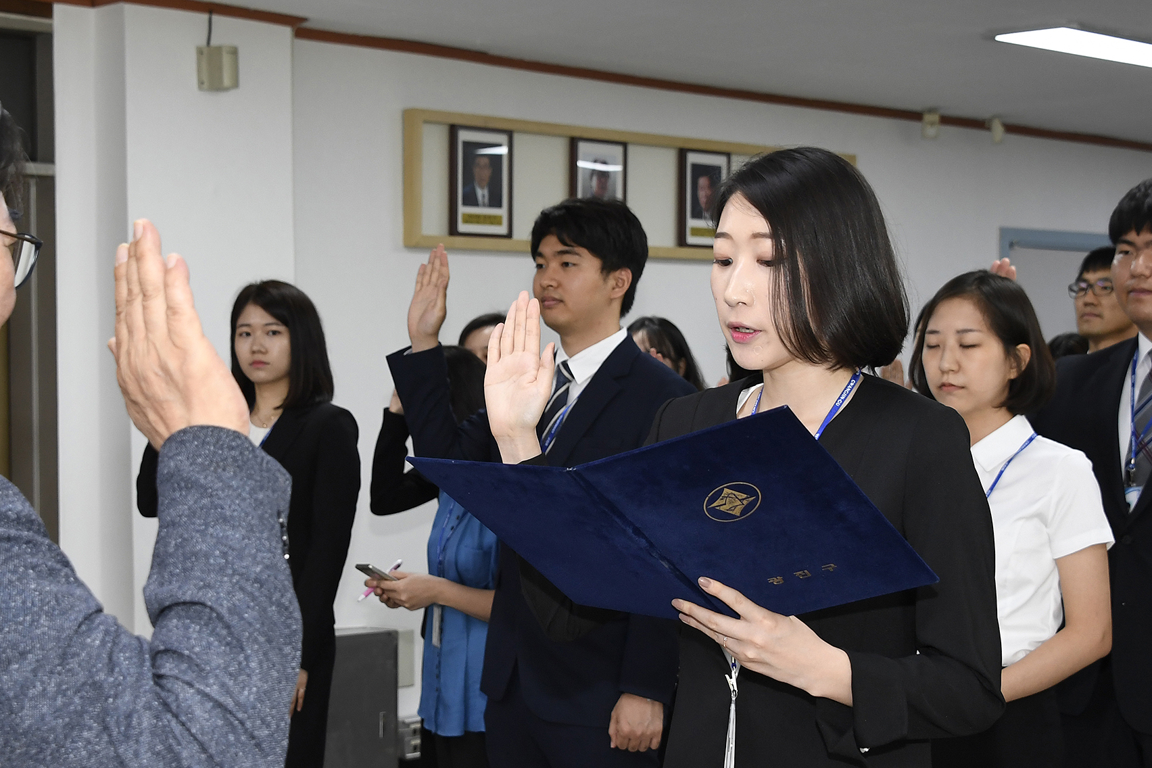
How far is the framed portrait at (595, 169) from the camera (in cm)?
663.7
